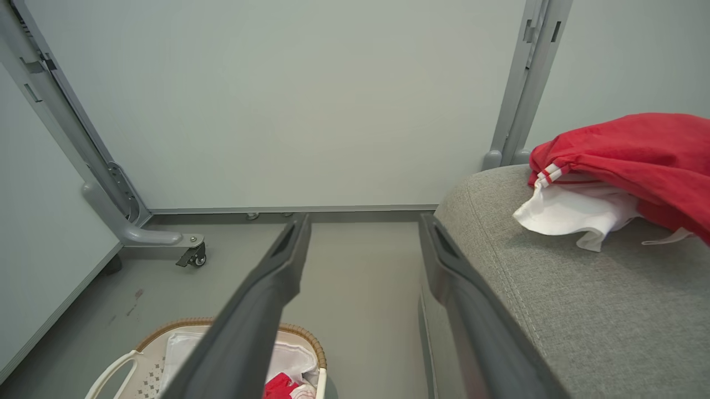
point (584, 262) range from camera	22.7 cm.
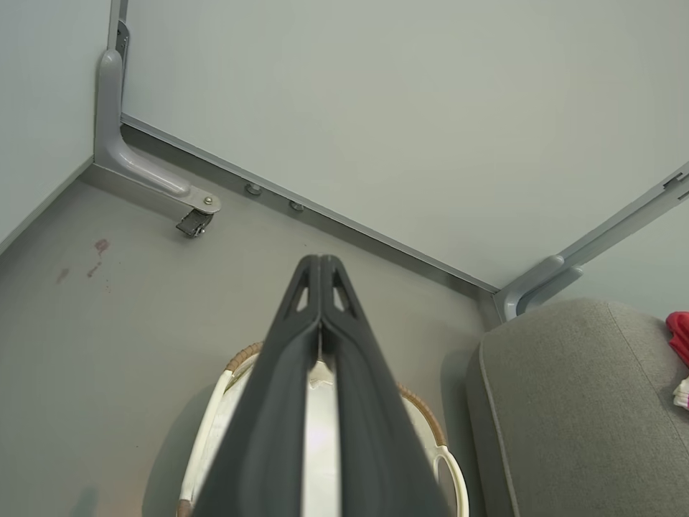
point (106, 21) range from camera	37.4 cm.
